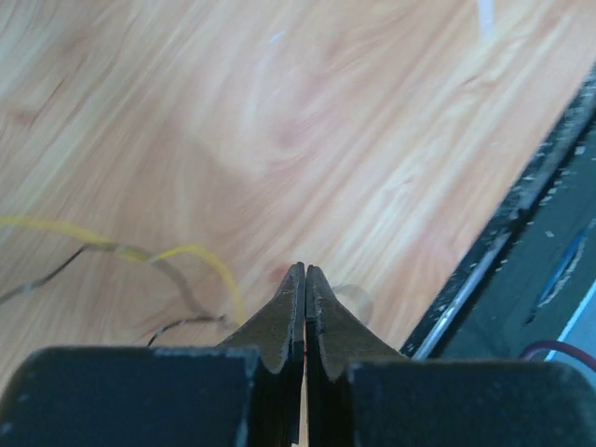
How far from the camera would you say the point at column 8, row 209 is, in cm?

17.2 cm

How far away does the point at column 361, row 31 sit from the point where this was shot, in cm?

22.0 cm

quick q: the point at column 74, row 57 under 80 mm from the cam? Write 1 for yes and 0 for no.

0

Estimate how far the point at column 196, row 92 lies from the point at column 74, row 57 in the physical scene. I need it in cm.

5.1 cm

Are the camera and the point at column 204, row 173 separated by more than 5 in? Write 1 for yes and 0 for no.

1

